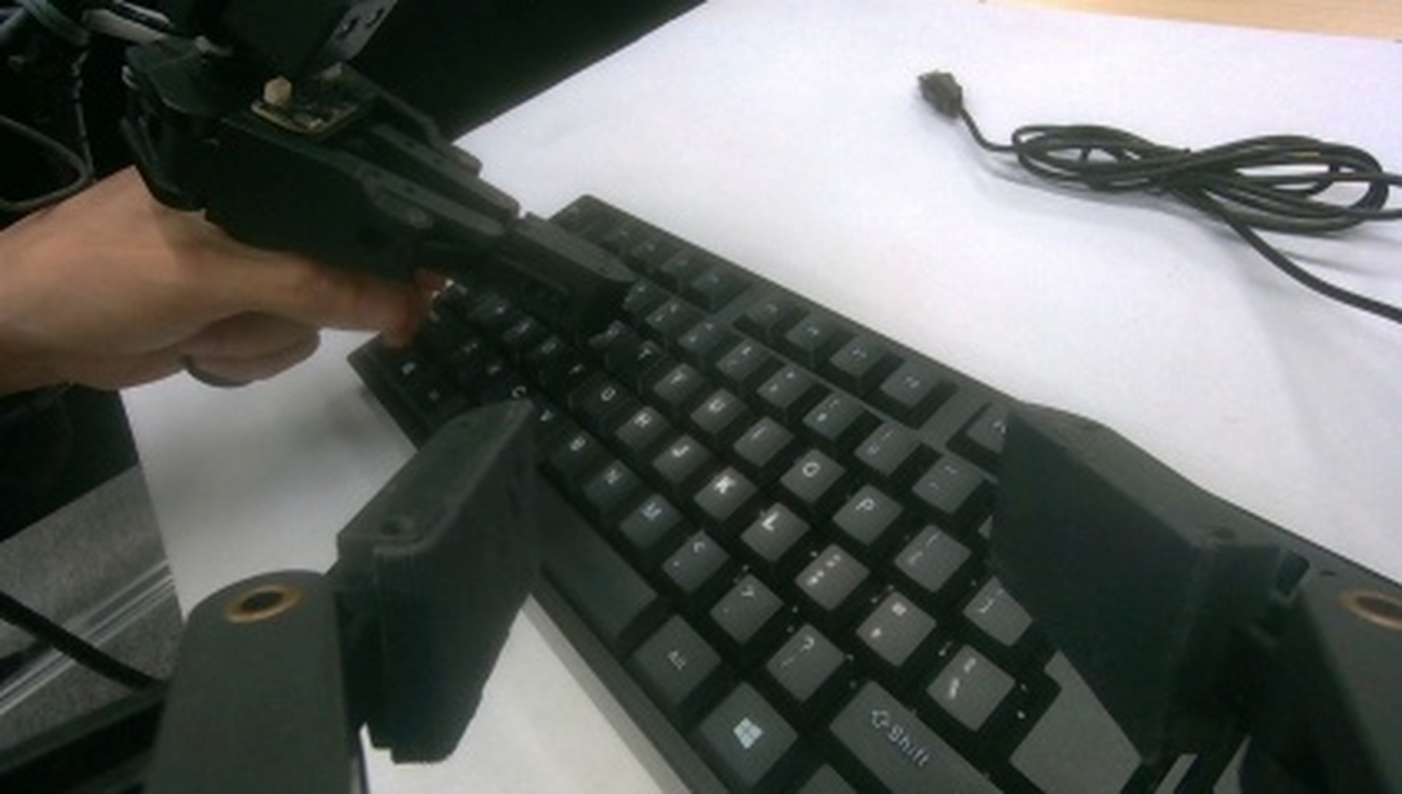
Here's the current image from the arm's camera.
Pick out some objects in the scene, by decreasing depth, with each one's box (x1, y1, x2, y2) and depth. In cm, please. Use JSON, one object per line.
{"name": "coiled black cable", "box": [919, 73, 1402, 324], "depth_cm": 24.3}
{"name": "black keyboard", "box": [350, 198, 1164, 794], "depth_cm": 18.2}

